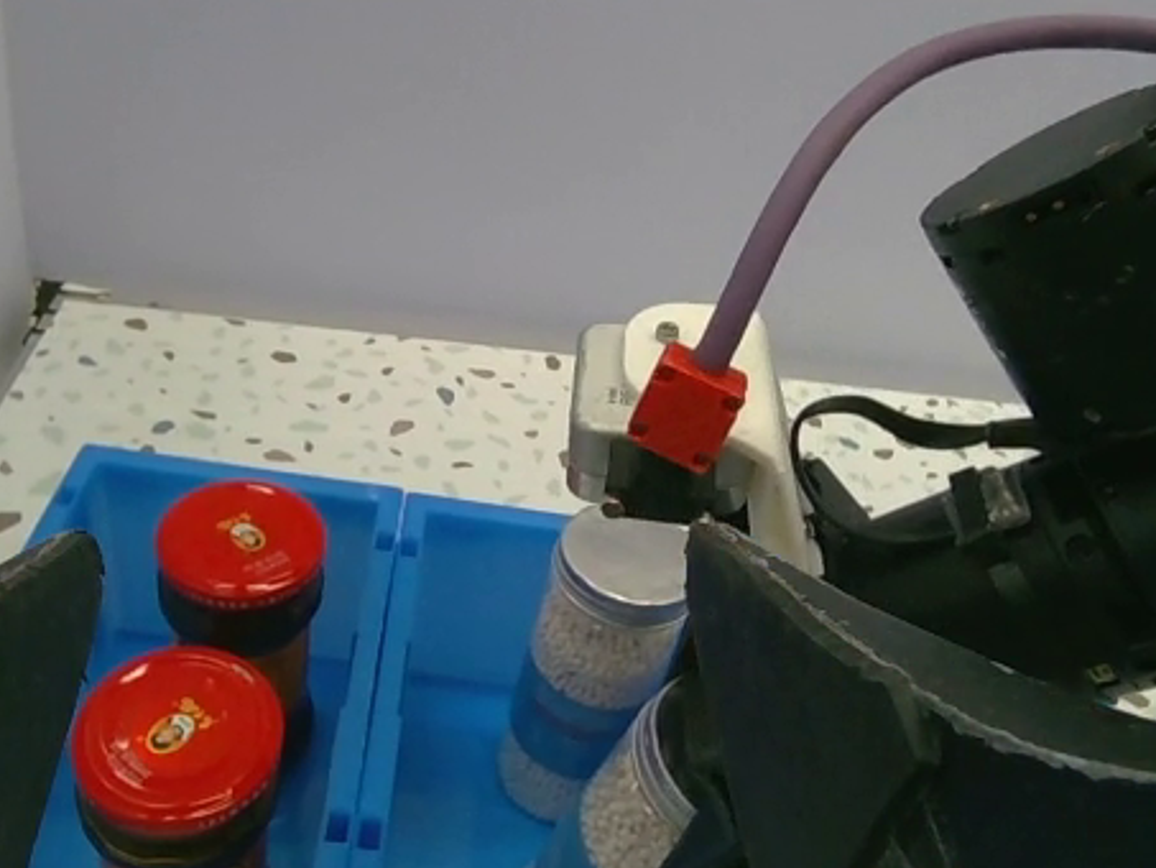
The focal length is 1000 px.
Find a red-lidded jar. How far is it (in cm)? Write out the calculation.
Position in the image: (174, 739)
Endpoints: (82, 814), (269, 814)
Apparent size = 269 - 82 = 187 px
Real size ~ 5.7 cm
Distance from the camera = focal length * real size / apparent size = 1000 * 5.7 / 187 = 30.5 cm
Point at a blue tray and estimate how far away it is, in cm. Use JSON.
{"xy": [113, 496], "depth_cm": 46.3}
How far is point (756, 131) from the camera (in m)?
0.718
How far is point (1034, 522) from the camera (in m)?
0.221
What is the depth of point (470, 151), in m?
0.731
